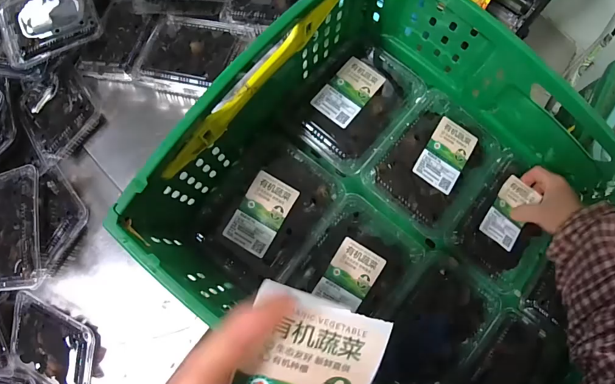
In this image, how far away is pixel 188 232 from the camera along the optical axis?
1.438ft

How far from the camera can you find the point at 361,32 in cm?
50.4

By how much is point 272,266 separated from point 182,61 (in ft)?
1.099

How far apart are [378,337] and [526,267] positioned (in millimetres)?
446

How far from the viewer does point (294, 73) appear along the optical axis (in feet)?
1.600

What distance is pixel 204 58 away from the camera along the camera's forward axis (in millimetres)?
532

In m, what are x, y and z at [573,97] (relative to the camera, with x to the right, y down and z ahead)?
(0.271, -0.103, 0.306)

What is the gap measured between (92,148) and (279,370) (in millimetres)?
561

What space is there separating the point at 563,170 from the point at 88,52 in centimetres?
78.6

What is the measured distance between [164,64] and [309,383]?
51.8 cm

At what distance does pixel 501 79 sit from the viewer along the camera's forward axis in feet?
1.258

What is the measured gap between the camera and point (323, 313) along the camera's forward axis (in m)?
0.150

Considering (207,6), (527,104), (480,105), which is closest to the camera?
(527,104)

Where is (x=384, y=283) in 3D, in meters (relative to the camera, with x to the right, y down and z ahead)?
(0.094, 0.112, 0.444)

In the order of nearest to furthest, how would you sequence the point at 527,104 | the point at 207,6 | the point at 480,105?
the point at 527,104
the point at 480,105
the point at 207,6

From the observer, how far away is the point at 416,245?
1.491 feet

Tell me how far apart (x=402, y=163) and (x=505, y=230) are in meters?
0.163

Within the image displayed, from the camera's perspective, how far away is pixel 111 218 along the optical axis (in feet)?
0.943

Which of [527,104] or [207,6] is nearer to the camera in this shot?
[527,104]

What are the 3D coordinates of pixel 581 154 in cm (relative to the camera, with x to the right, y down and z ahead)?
(33.5, -5.1, 36.8)

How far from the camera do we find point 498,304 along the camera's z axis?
0.437m
